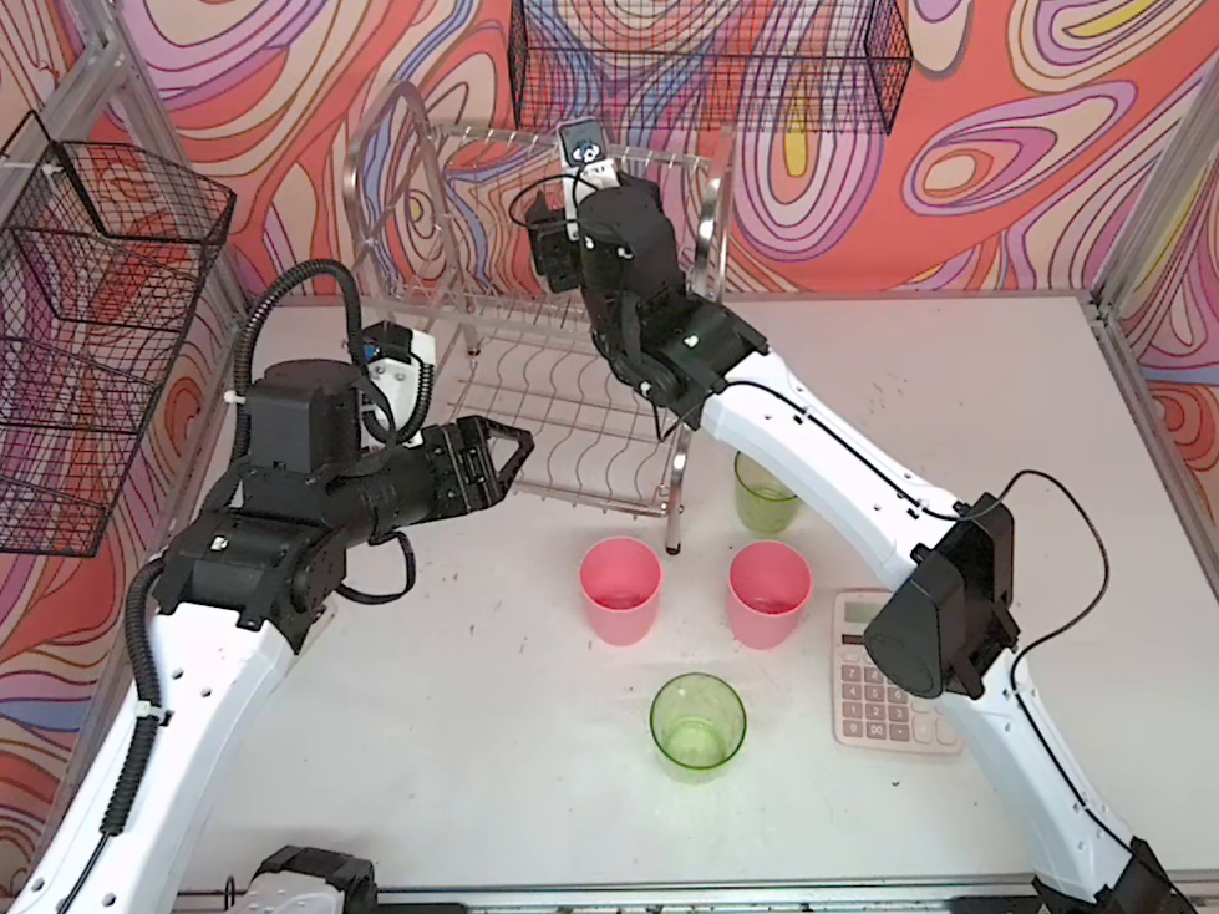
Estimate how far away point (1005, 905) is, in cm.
76.4
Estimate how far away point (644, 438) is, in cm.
102.7
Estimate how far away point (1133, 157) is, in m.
1.13
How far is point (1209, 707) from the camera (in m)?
0.90
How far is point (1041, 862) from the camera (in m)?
0.66
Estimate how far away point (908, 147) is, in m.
1.12
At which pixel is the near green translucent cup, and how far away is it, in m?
(699, 717), 0.860 m
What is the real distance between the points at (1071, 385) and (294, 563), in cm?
99.6
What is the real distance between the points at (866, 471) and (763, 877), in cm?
42.1
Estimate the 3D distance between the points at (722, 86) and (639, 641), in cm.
62.5
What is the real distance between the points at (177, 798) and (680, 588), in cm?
60.0
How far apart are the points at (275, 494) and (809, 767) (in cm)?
56.4
